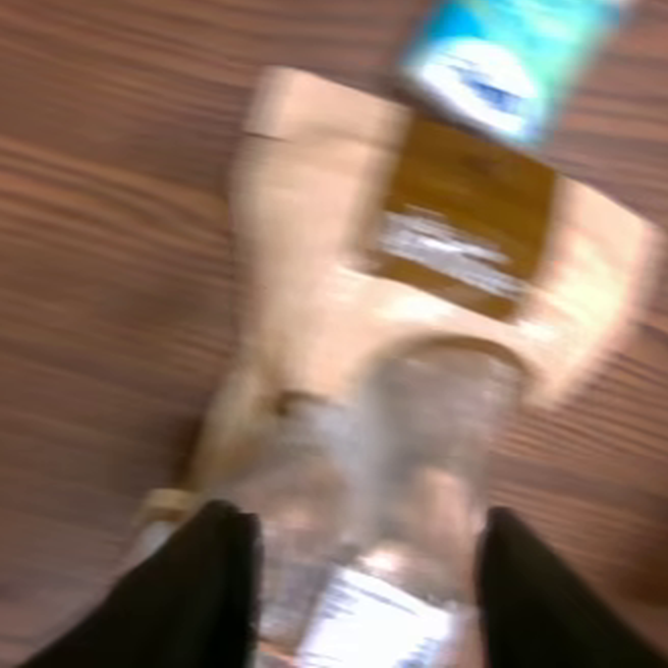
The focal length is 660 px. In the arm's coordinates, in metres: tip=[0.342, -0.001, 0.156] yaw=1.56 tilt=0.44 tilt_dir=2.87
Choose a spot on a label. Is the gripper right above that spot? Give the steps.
Label: pixel (455, 237)
Spot straight below the gripper: (311, 389)
Gap right in the image ~ 0.047 m
Gap up in the image ~ 0.052 m
Image right, in the arm's axes = (cos(yaw), sin(yaw)) = (cos(1.56), sin(1.56)) = (0.011, 1.000)
Image up, in the arm's axes = (-sin(yaw), cos(yaw)) = (-1.000, 0.011)
Move = gap right * image right + gap up * image up = 0.047 * (0.011, 1.000) + 0.052 * (-1.000, 0.011) = (-0.051, 0.048) m
New position = tip + move = (0.342, -0.001) + (-0.051, 0.048) = (0.291, 0.047) m
Length of the move = sqrt((-0.051)**2 + 0.048**2) = 0.070 m
Lined up (within 0.02 m)? 0.070 >= 0.02, so no
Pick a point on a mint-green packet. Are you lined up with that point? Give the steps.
Mint-green packet: pixel (528, 15)
Spot straight below the gripper: (311, 389)
Gap right in the image ~ 0.075 m
Gap up in the image ~ 0.130 m
Image right, in the arm's axes = (cos(yaw), sin(yaw)) = (cos(1.56), sin(1.56)) = (0.011, 1.000)
Image up, in the arm's axes = (-sin(yaw), cos(yaw)) = (-1.000, 0.011)
Move = gap right * image right + gap up * image up = 0.075 * (0.011, 1.000) + 0.130 * (-1.000, 0.011) = (-0.129, 0.076) m
New position = tip + move = (0.342, -0.001) + (-0.129, 0.076) = (0.213, 0.075) m
Length of the move = sqrt((-0.129)**2 + 0.076**2) = 0.150 m
Lined up (within 0.02 m)? 0.150 >= 0.02, so no
